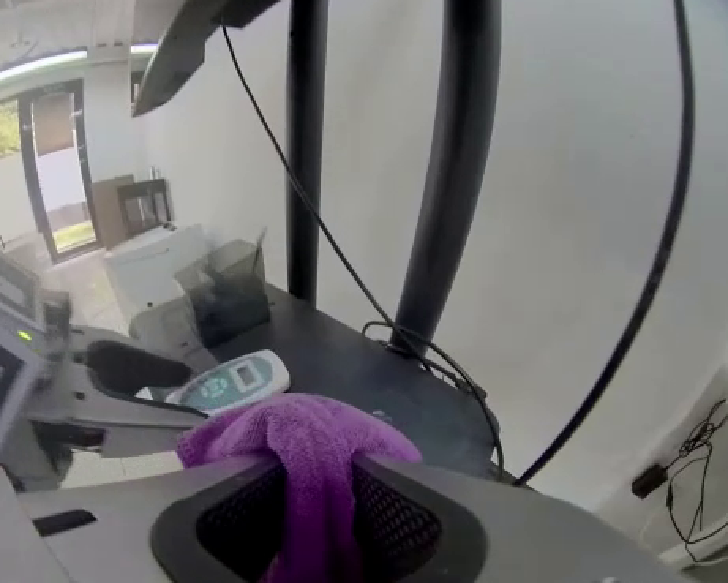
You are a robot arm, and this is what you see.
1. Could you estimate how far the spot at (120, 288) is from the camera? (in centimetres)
Roughly 103.4 centimetres from the viewpoint.
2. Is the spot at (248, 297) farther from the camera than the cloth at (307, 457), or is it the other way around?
The spot at (248, 297) is the more distant one.
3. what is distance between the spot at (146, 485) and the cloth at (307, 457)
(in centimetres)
Looks like 5.8 centimetres.
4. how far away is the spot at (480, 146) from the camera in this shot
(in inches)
It's about 6.9 inches away.
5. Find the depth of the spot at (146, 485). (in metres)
0.036 metres or so.
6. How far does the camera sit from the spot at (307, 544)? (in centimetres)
I'd estimate 6.5 centimetres.
